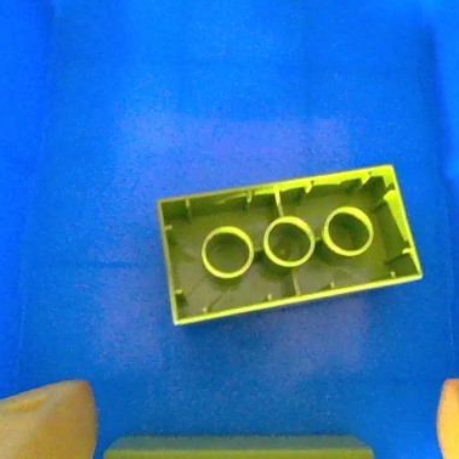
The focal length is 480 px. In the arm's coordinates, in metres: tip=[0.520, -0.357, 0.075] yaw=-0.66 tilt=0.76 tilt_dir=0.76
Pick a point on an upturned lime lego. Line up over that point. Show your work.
Upturned lime lego: pixel (288, 242)
Where the gripper would land: (245, 397)
Offset right in the picture ≈ 0.010 m
Offset up in the picture ≈ 0.039 m
Picture right, in the arm's axes = (cos(yaw), sin(yaw)) = (cos(-0.66), sin(-0.66)) = (0.790, -0.613)
Picture up, in the arm's axes = (-sin(yaw), cos(yaw)) = (0.613, 0.790)
Move = offset right * picture right + offset up * picture up = 0.010 * (0.790, -0.613) + 0.039 * (0.613, 0.790) = (0.032, 0.025) m
Target = tip + move = (0.520, -0.357) + (0.032, 0.025) = (0.552, -0.332) m
Distance to move = sqrt(0.032^2 + 0.025^2) = 0.041 m
Already lined up (within 0.02 m)? 0.041 >= 0.02, so no
